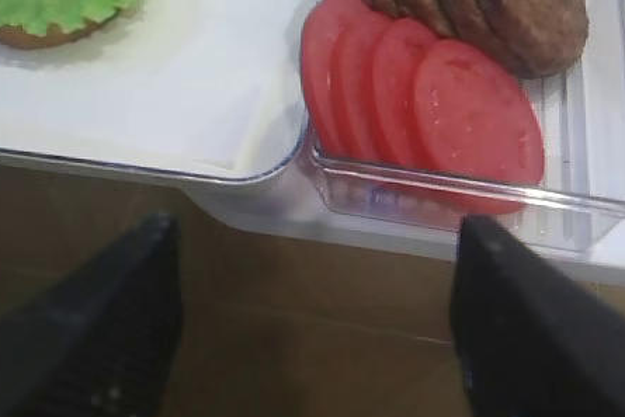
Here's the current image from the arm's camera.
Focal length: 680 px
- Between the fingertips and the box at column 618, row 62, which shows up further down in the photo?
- the fingertips
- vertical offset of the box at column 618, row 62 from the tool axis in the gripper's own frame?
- 2.1 cm down
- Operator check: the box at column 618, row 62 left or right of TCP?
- right
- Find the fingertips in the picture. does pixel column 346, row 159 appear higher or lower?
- higher
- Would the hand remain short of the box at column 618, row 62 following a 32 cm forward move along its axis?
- no
